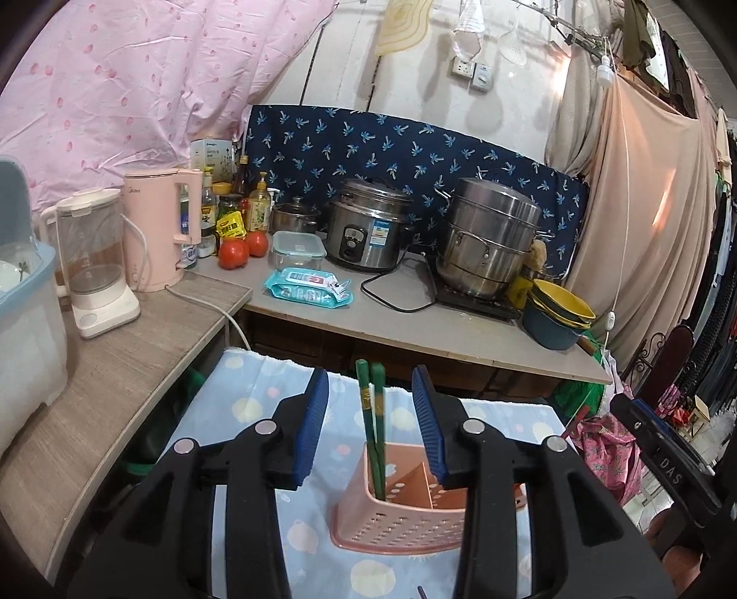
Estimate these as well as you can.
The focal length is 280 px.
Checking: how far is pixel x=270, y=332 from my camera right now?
72.5 cm
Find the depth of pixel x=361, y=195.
77.8 cm
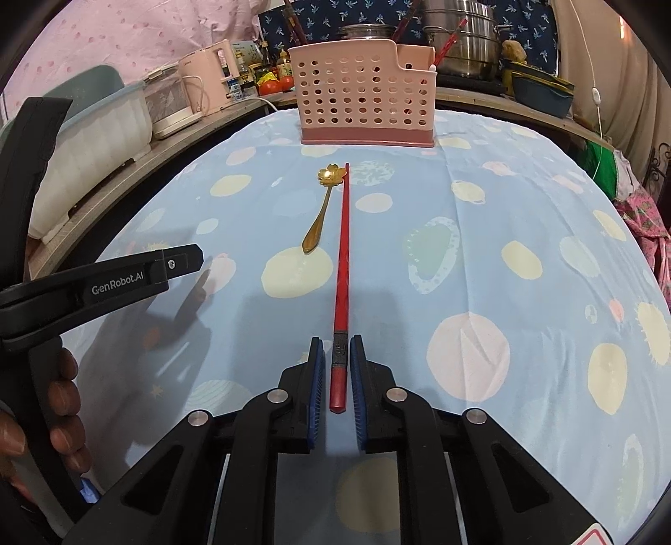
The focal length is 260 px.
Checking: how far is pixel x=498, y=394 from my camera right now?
9.8 cm
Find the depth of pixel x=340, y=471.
8.7 cm
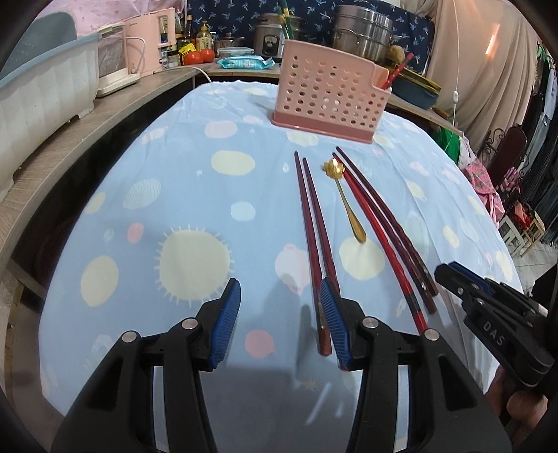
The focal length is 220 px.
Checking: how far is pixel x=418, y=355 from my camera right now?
5.8 cm
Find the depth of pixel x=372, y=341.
6.5 cm
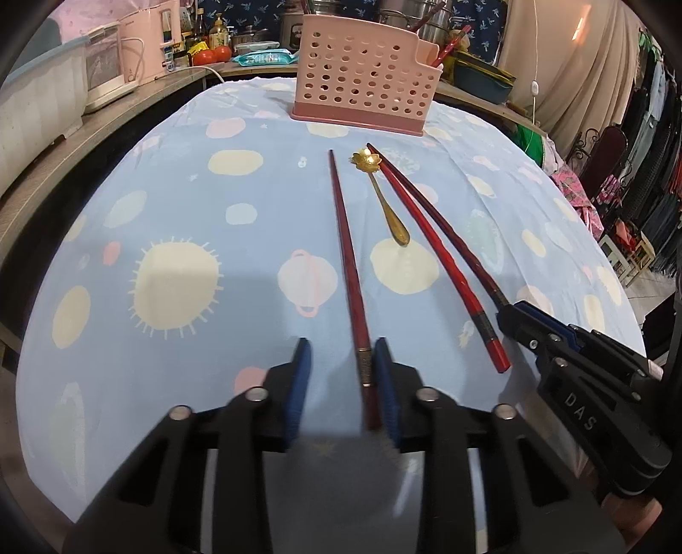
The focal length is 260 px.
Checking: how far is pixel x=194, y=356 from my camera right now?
11.2 cm
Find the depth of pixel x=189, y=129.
25.2 cm
